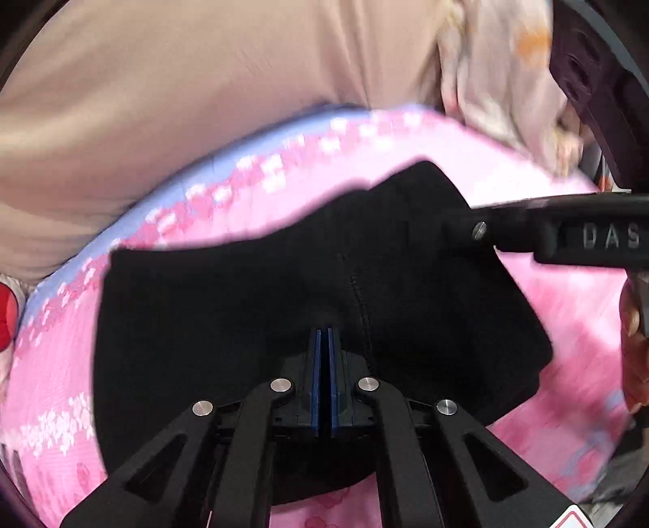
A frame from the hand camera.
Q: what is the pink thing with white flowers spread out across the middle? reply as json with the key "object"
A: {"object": "floral bedding"}
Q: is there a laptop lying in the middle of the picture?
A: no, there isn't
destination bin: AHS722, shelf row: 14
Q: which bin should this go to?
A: it should go to bin AHS722.
Q: How far off is the spot at pixel (541, 308) from whoever took this picture?
A: roughly 17.2 centimeters
Q: distance from camera to the pink flowered bedspread at (365, 146)?
A: roughly 39.7 centimeters
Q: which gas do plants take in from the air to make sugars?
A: carbon dioxide
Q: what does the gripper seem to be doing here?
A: it seems to be folding or handling a piece of black cloth on a bed.
